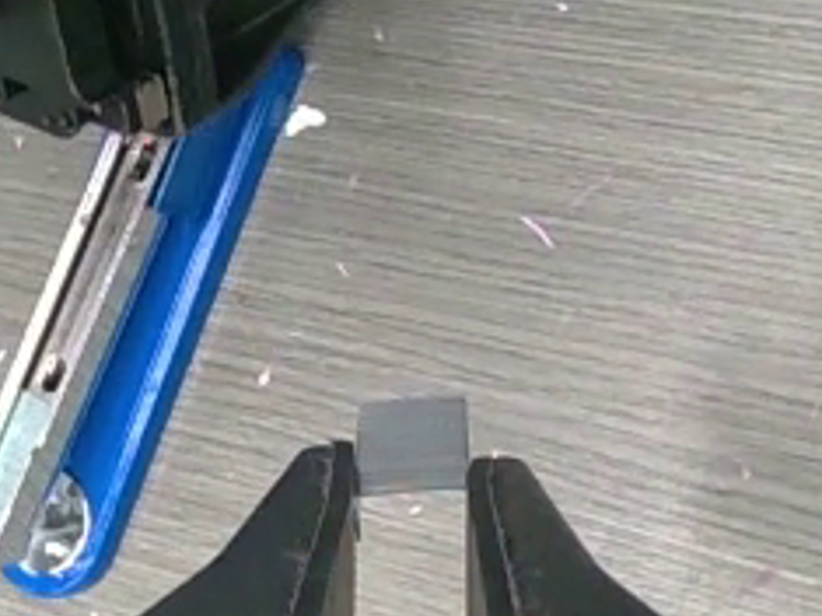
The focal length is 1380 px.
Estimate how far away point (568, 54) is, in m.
0.310
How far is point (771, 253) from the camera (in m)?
0.294
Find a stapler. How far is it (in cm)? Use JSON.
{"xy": [190, 218], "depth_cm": 32.8}
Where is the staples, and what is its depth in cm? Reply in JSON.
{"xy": [417, 435], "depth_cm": 15.6}
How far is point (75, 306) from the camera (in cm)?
32.1
